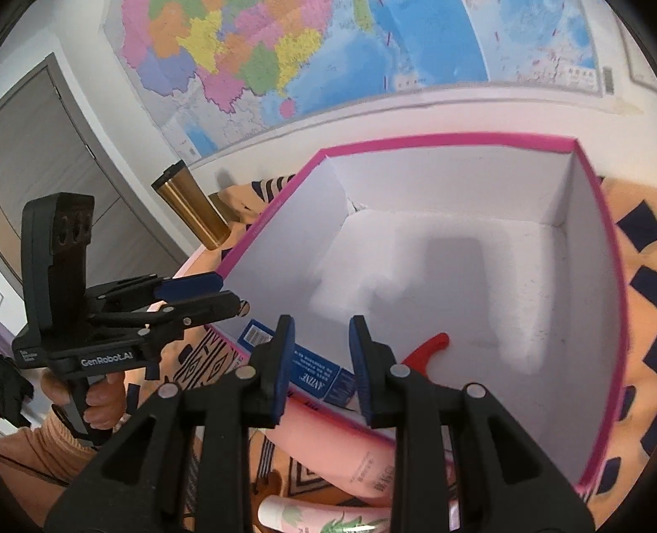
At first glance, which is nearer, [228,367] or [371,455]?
[371,455]

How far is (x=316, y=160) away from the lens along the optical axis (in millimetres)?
293

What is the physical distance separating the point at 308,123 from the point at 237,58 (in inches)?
6.38

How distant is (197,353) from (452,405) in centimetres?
34.1

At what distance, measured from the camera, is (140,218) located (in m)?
1.13

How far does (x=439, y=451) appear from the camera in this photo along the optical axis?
0.153ft

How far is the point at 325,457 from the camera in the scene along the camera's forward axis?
0.15 metres

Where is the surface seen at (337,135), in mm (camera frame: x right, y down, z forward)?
(13, -181, 323)

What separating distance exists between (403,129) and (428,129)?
3.1 cm

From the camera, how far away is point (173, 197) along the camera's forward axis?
41.7cm

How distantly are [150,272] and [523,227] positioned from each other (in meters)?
1.59

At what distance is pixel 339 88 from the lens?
0.26 meters

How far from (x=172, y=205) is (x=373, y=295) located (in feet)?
1.38

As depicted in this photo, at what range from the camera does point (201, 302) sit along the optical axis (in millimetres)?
143

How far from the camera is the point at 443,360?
18.2cm

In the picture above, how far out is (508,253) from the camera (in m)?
0.21

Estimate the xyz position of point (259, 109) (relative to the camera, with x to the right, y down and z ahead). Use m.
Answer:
(-0.109, -0.253, 0.347)

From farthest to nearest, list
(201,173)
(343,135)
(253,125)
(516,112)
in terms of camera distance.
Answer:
(201,173) > (253,125) > (343,135) > (516,112)

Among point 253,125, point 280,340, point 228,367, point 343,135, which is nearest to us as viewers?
point 280,340

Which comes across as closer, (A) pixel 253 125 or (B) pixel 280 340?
(B) pixel 280 340

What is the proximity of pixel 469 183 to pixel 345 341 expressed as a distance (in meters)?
0.20

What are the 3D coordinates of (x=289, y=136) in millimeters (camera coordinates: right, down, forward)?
(-61, -206, 368)

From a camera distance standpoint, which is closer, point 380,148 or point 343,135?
point 380,148
